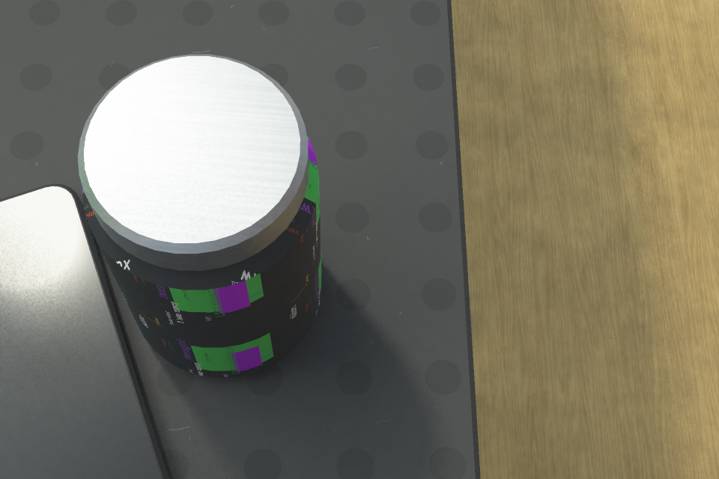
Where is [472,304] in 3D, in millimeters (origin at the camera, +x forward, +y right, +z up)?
(1331, 142, -82)

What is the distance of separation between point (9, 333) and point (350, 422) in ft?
0.390

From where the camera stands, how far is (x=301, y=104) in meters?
0.407

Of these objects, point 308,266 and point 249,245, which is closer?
point 249,245

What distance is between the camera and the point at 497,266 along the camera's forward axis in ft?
4.443

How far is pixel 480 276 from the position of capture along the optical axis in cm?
134.8

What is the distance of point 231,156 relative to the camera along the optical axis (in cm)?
27.8

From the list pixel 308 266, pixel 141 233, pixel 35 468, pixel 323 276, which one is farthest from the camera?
pixel 323 276

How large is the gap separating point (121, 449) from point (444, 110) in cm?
17.4

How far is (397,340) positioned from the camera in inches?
14.47

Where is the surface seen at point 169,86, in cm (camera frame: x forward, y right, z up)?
(28.7, -5.1, 4.2)

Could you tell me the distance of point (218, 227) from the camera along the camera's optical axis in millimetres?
269

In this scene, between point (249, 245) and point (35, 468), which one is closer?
point (249, 245)

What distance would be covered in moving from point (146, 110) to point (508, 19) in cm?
129.4

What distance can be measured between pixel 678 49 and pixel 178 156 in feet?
4.413

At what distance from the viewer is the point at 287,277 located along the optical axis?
0.303 m

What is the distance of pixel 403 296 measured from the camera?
0.374 meters

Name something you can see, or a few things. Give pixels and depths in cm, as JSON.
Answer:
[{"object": "jar", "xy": [207, 211], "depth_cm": 27.1}]
